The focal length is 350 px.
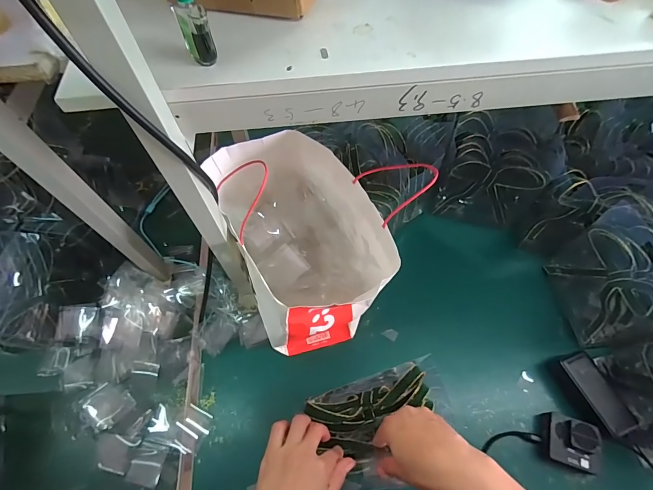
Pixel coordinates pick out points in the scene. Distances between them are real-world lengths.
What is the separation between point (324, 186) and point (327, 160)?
94 mm

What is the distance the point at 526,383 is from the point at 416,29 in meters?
0.611

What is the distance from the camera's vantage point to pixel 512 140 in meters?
0.749

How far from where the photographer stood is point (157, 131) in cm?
33.1

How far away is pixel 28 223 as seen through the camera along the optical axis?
0.651 metres

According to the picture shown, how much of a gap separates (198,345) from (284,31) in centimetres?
56.1

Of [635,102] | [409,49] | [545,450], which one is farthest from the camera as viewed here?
[635,102]

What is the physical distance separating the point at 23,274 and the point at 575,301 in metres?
1.032

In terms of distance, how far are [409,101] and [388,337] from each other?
0.463m

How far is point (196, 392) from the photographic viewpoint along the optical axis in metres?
0.645

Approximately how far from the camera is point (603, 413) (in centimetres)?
57.8

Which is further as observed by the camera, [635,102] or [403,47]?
[635,102]

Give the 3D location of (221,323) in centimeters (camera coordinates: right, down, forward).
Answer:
(-21.0, 15.7, 69.4)

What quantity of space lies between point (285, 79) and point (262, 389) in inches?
20.81

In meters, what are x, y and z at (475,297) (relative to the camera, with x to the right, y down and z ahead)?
(0.305, 0.107, 0.719)

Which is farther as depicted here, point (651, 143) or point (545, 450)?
point (651, 143)

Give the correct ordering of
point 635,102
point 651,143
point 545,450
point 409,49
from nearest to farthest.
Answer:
point 409,49, point 545,450, point 651,143, point 635,102

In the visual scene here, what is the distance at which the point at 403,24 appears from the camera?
1.247ft

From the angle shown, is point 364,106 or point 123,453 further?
point 123,453

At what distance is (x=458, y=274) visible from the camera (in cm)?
74.3

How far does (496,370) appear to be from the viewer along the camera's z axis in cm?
65.4

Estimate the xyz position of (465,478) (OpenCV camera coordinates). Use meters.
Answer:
(0.128, 0.214, 0.322)

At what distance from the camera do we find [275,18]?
380mm
